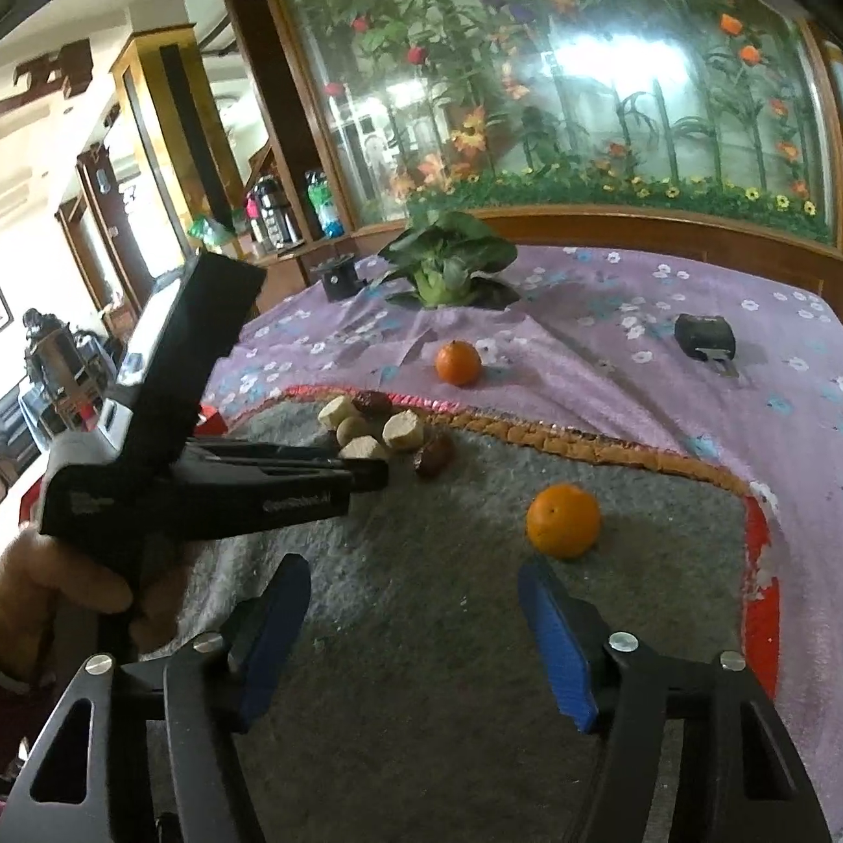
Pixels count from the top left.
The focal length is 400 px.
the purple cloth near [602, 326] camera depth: 329 mm
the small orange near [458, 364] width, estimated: 35 mm
